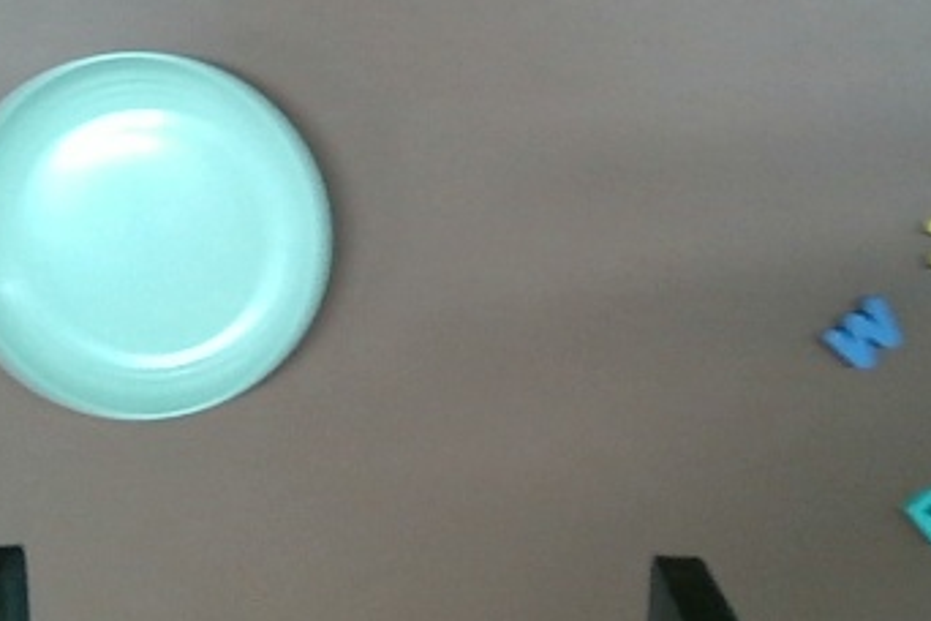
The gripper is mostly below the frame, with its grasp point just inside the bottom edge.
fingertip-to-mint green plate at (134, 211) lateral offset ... 141 mm to the left
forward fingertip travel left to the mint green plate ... 425 mm
